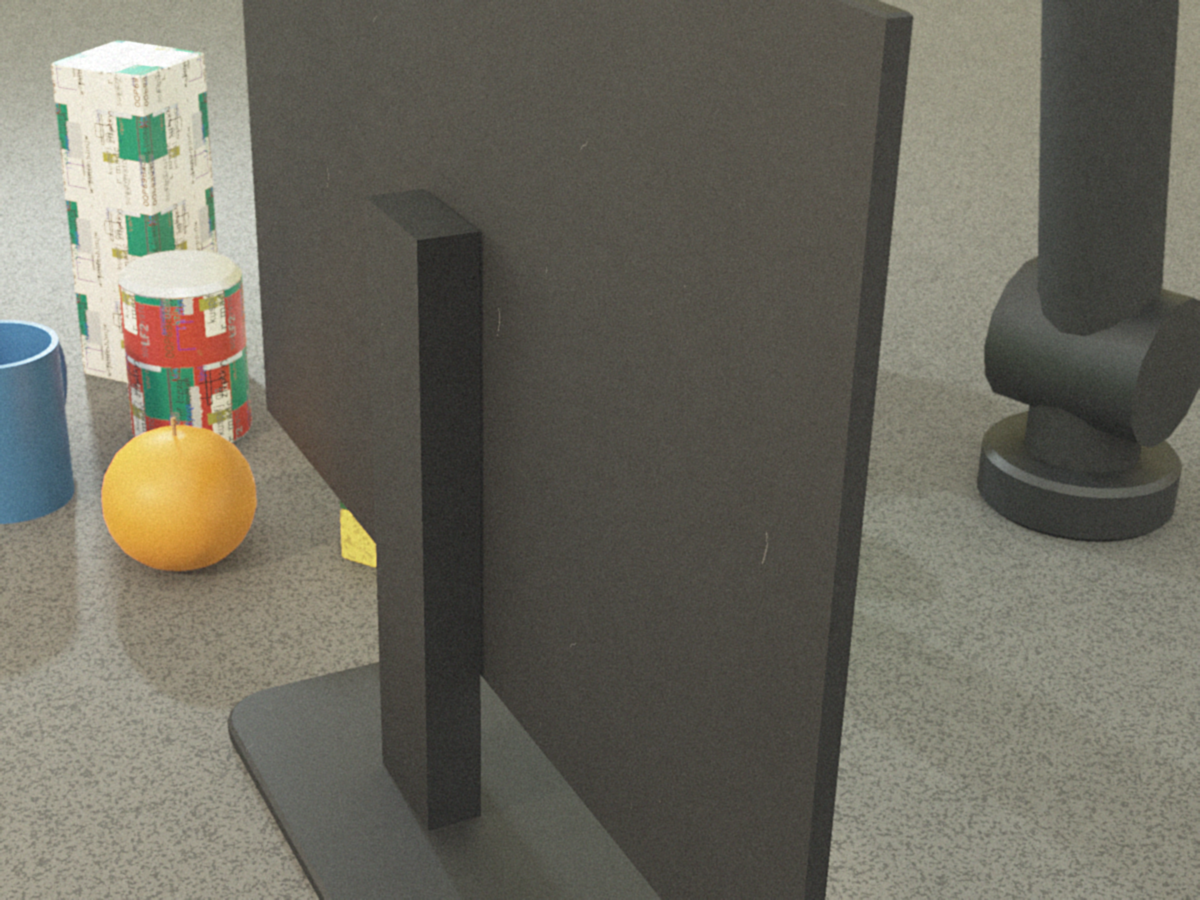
How far is the monitor near (576, 430) from me, looking through this camera (mm)? 650
How far is the box near (130, 175) from me, looking through this camera (mm)? 1167
So how far is the monitor near (576, 430) from the mug near (33, 423) (mm)? 501
Could you figure out which of the spot at (411, 599) and the mug near (33, 423) is farther away? mug near (33, 423)
Guess how far the spot at (622, 777) is from the lens. Measure in mm. 668
